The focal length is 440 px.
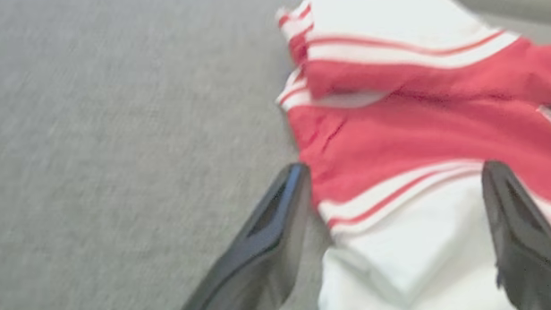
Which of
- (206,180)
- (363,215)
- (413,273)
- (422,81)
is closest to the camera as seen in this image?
(413,273)

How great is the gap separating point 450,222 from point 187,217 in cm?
9.4

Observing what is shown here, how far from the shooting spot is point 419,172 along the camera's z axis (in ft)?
0.554

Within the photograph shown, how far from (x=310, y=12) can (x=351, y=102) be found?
5.8cm

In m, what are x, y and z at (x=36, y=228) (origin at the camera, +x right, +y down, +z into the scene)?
(-0.075, 0.023, 0.163)

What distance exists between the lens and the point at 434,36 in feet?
0.767

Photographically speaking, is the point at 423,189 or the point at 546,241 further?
the point at 423,189

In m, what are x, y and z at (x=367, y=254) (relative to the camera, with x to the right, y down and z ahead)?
(0.030, 0.034, 0.146)

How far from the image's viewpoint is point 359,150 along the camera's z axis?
0.617 ft

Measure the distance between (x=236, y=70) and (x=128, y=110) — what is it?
0.057 meters

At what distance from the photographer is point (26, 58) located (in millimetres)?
227

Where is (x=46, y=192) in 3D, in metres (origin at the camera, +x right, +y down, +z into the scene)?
(-0.076, 0.012, 0.172)

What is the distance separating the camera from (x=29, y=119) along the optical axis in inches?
7.75

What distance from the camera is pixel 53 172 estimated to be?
0.586ft

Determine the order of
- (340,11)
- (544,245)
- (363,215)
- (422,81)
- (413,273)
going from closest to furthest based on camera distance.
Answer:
(544,245) < (413,273) < (363,215) < (422,81) < (340,11)

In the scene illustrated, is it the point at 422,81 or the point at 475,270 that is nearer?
the point at 475,270

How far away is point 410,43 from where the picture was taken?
0.706 ft

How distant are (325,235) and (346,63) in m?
0.078

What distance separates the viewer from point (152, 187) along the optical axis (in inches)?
6.94

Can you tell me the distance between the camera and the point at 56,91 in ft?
0.693

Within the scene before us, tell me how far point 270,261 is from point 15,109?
0.159 metres

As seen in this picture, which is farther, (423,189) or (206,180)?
(206,180)

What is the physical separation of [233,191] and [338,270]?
5.3cm
